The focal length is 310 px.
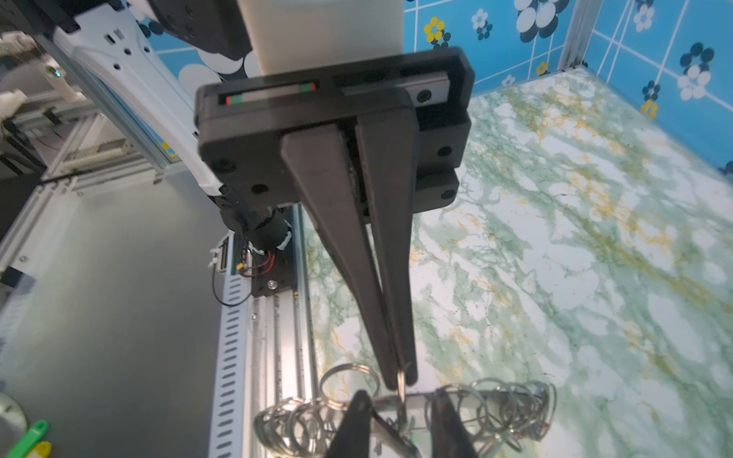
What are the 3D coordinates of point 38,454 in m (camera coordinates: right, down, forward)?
(-0.397, 0.257, 0.429)

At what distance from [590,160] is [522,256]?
24.4 cm

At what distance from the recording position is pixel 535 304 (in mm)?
405

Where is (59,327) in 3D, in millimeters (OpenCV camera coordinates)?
(-478, 145, 547)

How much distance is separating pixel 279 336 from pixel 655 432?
0.46 meters

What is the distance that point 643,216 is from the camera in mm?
443

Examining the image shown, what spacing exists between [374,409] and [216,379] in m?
0.42

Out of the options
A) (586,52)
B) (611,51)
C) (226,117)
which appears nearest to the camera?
(226,117)

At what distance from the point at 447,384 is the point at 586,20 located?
0.81 m

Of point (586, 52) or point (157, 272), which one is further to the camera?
point (586, 52)

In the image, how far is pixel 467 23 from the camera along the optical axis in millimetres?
660

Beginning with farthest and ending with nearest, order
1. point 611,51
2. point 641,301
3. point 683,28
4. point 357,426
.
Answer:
1. point 611,51
2. point 683,28
3. point 641,301
4. point 357,426

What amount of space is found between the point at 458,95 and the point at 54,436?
0.62 metres

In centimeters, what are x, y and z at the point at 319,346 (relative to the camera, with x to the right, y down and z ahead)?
(-6.1, 15.3, 43.9)

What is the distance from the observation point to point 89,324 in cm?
53.9

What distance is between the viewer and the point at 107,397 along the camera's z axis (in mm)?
460

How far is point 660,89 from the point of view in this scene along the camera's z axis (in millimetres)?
553

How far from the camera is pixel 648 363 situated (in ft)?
1.10

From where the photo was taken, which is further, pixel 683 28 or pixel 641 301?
pixel 683 28

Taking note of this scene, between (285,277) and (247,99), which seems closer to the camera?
(247,99)

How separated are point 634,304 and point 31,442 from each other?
2.583ft

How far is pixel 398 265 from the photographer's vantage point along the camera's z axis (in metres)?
0.10

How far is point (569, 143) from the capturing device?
0.56m
